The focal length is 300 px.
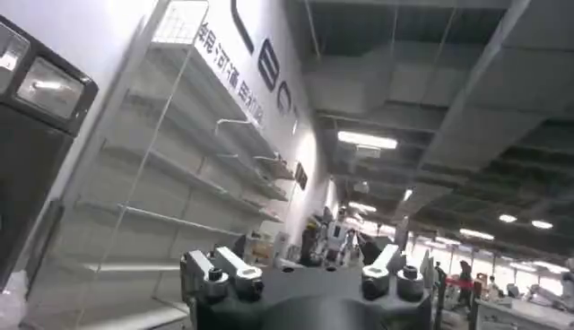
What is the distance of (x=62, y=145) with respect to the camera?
0.63 m

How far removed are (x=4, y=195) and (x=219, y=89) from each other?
1.77 m

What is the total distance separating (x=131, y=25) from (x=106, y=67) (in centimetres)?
29.0

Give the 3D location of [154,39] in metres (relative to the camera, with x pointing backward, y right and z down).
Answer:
(-1.769, -0.815, -0.791)

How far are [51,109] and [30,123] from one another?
4.6 centimetres

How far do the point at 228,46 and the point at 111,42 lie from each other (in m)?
1.43

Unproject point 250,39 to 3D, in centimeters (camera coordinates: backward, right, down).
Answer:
(-322.0, -43.3, -143.3)

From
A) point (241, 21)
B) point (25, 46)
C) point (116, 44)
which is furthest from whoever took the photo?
point (241, 21)

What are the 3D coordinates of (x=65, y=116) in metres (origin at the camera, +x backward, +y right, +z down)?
(-0.619, -0.473, -0.115)

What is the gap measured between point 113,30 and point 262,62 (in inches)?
90.75

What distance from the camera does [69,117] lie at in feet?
2.06

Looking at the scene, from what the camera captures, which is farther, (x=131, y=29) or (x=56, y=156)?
(x=131, y=29)

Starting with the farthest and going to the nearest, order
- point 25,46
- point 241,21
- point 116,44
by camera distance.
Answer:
1. point 241,21
2. point 116,44
3. point 25,46

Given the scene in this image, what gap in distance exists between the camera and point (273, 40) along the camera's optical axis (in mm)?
3841

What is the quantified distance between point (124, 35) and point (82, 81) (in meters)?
1.23

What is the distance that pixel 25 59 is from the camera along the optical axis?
1.724 ft

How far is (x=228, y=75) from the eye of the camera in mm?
2998

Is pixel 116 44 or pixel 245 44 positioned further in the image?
pixel 245 44

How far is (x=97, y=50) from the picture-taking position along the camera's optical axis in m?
1.50

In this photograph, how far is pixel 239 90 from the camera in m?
3.29

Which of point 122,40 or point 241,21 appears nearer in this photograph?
point 122,40

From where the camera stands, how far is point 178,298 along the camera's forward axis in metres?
2.82

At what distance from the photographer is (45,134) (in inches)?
23.26
